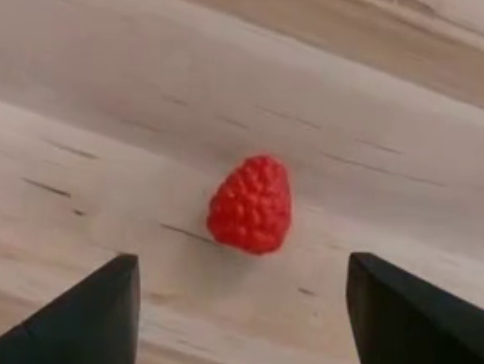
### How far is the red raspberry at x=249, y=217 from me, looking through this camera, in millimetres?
The range from the camera to the red raspberry at x=249, y=217 is 148 millimetres.

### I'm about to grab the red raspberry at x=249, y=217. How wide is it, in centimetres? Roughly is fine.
For the red raspberry at x=249, y=217, the width is 2 centimetres.

